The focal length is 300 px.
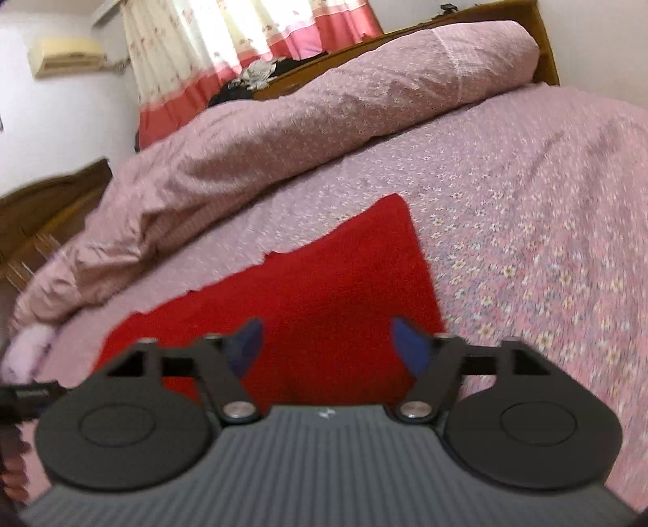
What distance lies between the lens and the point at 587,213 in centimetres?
18.6

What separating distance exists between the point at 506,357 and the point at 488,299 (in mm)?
131

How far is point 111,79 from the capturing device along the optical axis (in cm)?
191.4

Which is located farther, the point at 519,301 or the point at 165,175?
the point at 165,175

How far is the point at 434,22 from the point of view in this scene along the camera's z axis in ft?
5.21

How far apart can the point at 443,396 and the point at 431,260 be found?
0.652 feet

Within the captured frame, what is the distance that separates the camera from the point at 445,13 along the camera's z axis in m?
1.73

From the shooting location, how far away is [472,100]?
539 mm

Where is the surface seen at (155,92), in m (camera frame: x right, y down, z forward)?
(-1.546, -1.413, 2.090)

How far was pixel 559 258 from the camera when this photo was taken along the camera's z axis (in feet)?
0.58

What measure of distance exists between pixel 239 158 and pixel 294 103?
15.6 cm

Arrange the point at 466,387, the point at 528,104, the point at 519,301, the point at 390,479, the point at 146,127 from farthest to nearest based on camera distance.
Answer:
1. the point at 146,127
2. the point at 528,104
3. the point at 519,301
4. the point at 466,387
5. the point at 390,479

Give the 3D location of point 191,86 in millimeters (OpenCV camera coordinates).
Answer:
(-1194, -1423, 2137)

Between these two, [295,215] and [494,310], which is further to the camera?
[295,215]

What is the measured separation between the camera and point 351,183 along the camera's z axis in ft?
1.51

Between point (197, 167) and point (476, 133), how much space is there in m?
0.53

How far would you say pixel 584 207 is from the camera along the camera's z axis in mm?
191

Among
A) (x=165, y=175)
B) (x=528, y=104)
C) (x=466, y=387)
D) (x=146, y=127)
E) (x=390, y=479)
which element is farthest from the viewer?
(x=146, y=127)

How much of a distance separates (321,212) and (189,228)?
336 mm

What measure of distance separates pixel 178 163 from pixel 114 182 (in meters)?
0.86

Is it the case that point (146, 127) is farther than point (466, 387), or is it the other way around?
point (146, 127)

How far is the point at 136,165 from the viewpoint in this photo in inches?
45.12

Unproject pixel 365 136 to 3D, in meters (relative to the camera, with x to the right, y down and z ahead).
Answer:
(0.073, -0.226, 0.566)
